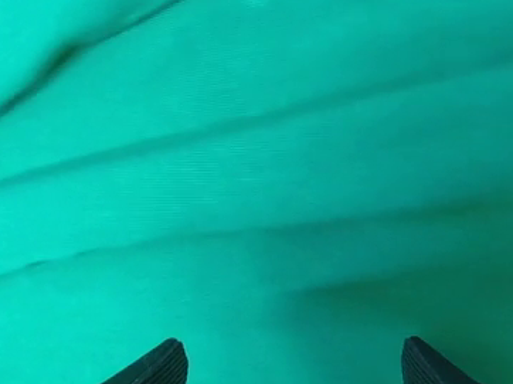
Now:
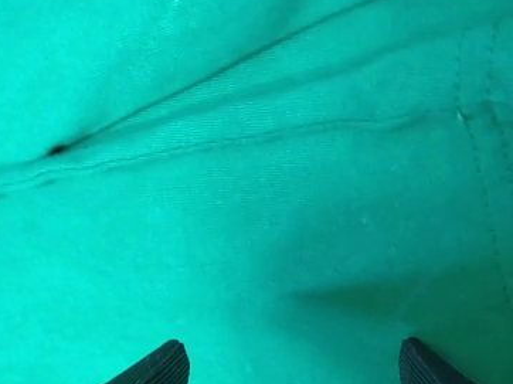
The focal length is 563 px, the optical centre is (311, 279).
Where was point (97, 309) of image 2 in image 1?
[100, 302]
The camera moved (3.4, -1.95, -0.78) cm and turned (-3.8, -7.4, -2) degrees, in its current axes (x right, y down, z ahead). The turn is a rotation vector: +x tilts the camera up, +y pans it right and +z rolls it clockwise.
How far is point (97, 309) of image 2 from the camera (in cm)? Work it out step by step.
In image 1: (100, 302)
Lens distortion: small
With the camera's turn undone = (100, 302) rotated by (3.8, 7.4, 2) degrees = (180, 259)
Parallax in x = 180 − 97 = 83 px
Pixels from centre = 180 − 311 = -131 px
Depth = (focal length × move right − pixels from centre × move ahead) / parallax = (563 × 3.4 − (-131) × (-0.78)) / 83 = (1914.2 − 102.18) / 83 = 1812.02 / 83 = 21.8 cm
